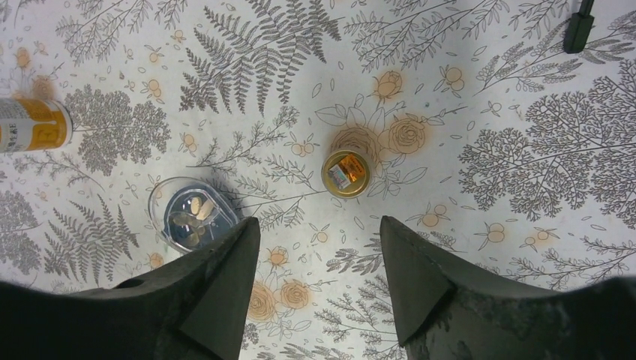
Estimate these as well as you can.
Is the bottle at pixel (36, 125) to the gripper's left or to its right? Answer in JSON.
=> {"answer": "left"}
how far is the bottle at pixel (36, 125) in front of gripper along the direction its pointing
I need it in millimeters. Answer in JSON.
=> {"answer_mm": 152}
